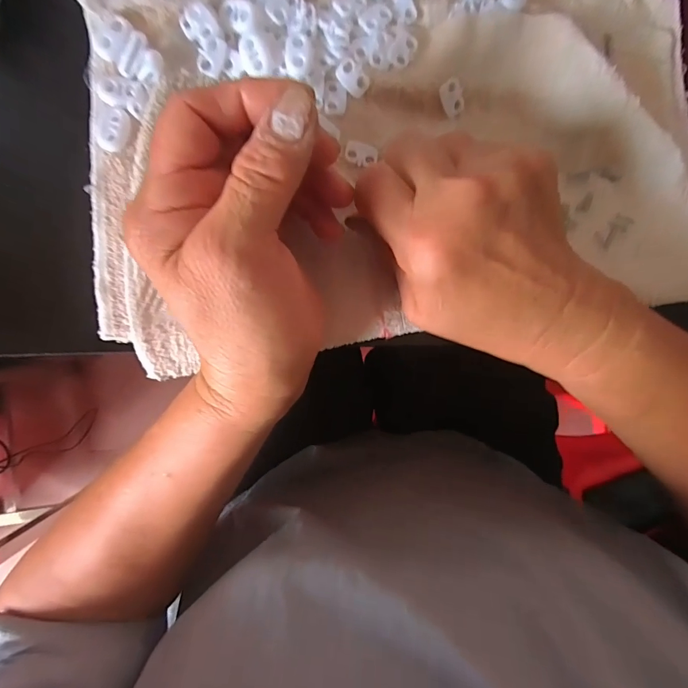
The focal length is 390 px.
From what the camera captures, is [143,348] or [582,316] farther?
[143,348]

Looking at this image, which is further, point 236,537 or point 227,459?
point 236,537

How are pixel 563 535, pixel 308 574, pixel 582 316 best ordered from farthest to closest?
pixel 563 535
pixel 308 574
pixel 582 316

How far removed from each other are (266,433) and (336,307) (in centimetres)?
7.4

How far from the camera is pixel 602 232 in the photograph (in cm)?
23.3

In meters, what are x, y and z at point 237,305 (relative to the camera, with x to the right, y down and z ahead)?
(-0.038, -0.014, 0.139)

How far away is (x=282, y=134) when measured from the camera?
137 millimetres

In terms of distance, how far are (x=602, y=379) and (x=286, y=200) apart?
15.9cm

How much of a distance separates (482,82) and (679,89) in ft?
0.430

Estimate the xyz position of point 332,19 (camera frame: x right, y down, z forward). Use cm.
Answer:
(-0.6, -17.0, 20.7)

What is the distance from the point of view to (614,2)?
9.45 inches

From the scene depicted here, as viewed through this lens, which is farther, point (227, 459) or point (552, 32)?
point (552, 32)

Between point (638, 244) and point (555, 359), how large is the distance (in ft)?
0.389

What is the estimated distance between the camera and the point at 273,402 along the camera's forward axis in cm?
17.0

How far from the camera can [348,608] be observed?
0.588ft

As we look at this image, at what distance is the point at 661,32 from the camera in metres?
0.244

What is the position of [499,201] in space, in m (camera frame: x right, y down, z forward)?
(0.061, -0.056, 0.156)

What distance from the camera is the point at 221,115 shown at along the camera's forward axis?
0.145 m

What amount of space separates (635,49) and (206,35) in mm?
254

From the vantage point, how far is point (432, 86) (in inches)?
8.55

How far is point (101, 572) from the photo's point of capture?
0.212m

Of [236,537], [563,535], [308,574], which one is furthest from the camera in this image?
[236,537]

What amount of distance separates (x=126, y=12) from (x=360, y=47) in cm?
12.0
